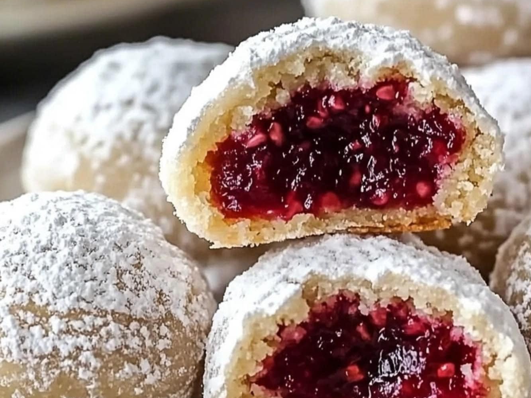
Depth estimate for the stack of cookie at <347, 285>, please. The camera depth at the stack of cookie at <347, 285> is 23.1 cm.
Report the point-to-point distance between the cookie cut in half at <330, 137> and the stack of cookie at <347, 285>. In the real scene, the cookie cut in half at <330, 137> and the stack of cookie at <347, 285> are separated by 2.1 cm, point to point.
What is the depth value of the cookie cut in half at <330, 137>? The estimated depth of the cookie cut in half at <330, 137> from the camera is 24.0 cm.
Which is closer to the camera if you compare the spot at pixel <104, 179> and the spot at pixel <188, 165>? When the spot at pixel <104, 179> and the spot at pixel <188, 165> are compared by distance to the camera, the closer is the spot at pixel <188, 165>.
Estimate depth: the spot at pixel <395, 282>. The camera sees the spot at pixel <395, 282> at a depth of 23.0 cm.
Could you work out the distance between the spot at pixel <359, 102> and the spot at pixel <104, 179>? The actual distance between the spot at pixel <359, 102> and the spot at pixel <104, 179> is close to 4.8 cm.
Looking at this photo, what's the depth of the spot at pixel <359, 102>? From the viewpoint of this photo, the spot at pixel <359, 102> is 23.9 cm away.
